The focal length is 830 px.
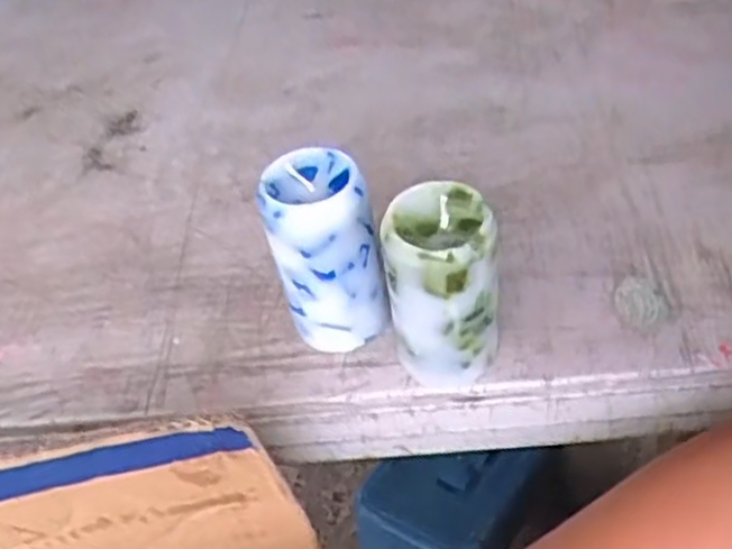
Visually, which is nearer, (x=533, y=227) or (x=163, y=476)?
(x=163, y=476)

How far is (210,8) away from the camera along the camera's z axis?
767mm

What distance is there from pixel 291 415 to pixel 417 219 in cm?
12.5

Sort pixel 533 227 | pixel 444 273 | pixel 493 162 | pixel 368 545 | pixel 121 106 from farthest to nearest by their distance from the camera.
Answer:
pixel 368 545 → pixel 121 106 → pixel 493 162 → pixel 533 227 → pixel 444 273

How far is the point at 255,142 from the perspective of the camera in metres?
0.583

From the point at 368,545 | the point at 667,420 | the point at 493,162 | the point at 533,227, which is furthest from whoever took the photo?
the point at 368,545

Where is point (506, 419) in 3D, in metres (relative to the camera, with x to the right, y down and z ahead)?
(0.070, 0.072, 0.410)

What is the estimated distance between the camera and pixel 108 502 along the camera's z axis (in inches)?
14.35

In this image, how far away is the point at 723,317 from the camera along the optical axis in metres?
0.407

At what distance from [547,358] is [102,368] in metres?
0.229

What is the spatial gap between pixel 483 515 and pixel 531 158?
1.835 ft

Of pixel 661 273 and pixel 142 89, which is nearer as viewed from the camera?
pixel 661 273

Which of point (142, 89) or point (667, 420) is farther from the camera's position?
point (142, 89)

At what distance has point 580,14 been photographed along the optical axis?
0.664 meters

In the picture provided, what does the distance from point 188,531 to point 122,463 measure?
0.064m

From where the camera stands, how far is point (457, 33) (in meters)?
0.671

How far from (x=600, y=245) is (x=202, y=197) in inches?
9.87

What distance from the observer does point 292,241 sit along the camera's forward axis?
379 millimetres

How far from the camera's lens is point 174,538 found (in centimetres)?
39.2

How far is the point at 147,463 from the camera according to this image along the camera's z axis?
0.346m

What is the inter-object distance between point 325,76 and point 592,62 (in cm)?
20.1

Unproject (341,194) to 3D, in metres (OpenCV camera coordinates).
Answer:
(-0.010, -0.035, 0.372)

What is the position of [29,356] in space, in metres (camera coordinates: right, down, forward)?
(-0.178, 0.044, 0.462)
